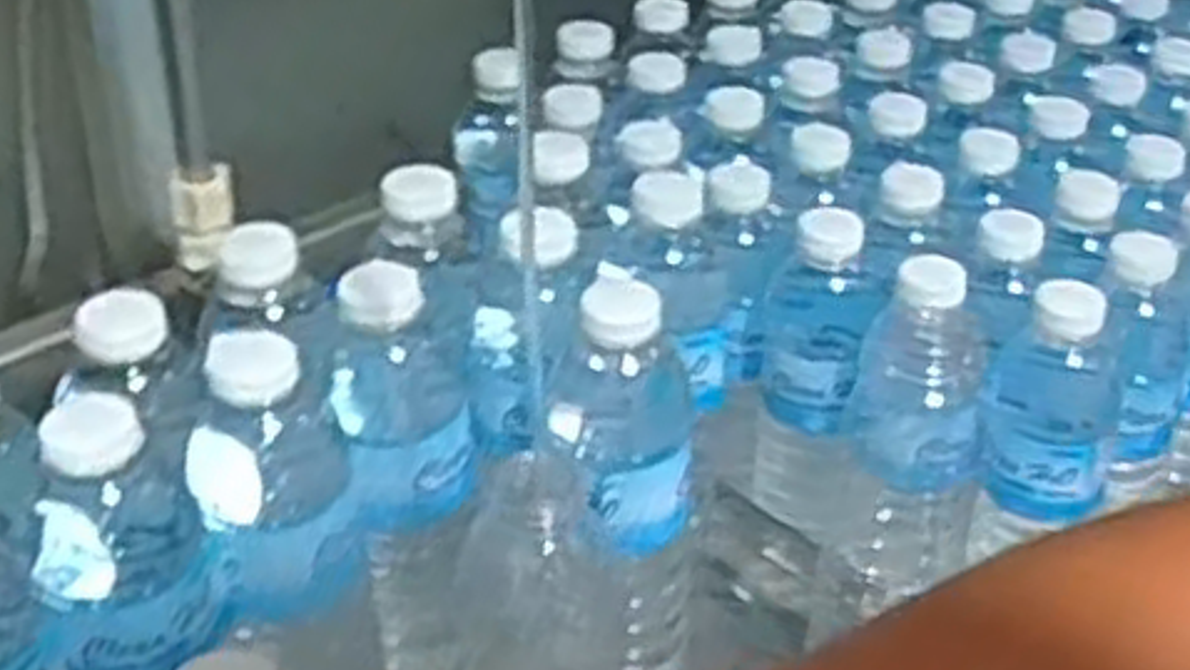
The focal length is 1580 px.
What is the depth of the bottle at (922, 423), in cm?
74.9
